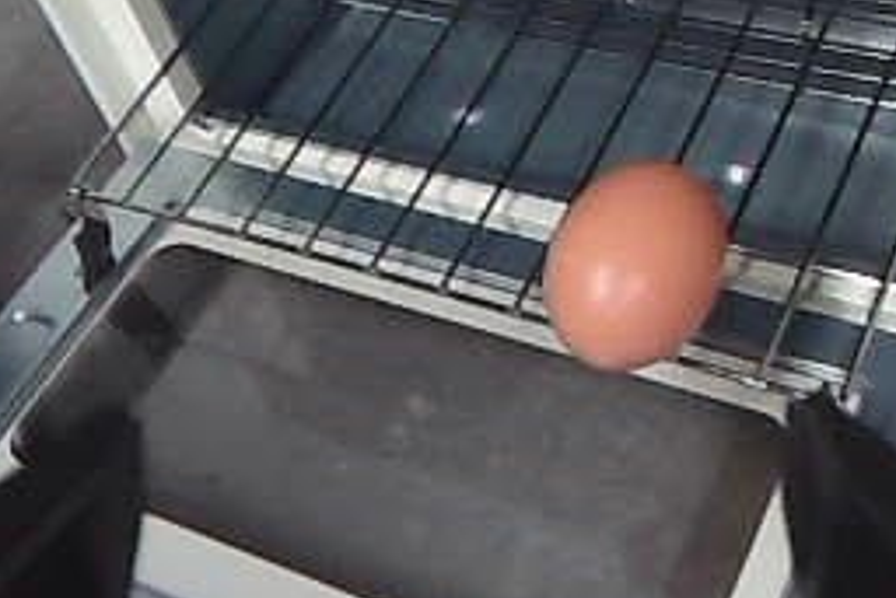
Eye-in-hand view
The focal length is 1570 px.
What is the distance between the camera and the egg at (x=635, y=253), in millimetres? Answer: Somewhere near 420 millimetres.
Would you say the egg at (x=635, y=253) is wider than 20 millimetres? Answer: yes
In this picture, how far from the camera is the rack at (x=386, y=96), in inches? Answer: Somewhere near 22.7 inches.
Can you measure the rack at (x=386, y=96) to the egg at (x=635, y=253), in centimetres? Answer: I get 17.8 centimetres.
